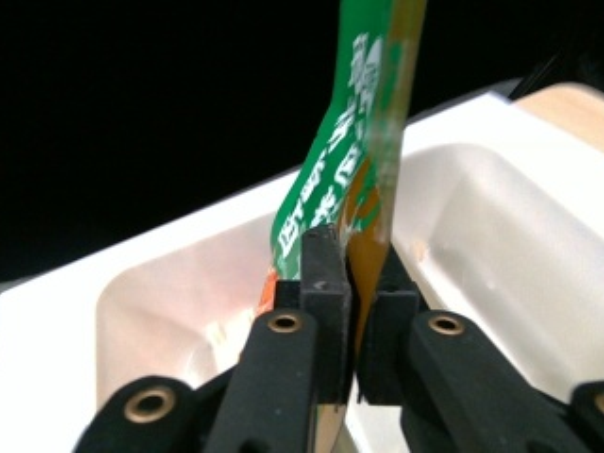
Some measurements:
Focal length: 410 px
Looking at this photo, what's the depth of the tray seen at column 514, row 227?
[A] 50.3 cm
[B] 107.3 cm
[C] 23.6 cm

C

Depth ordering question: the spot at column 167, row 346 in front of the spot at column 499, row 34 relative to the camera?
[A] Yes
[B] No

A

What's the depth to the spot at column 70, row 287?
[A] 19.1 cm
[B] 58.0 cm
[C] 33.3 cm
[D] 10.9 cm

C

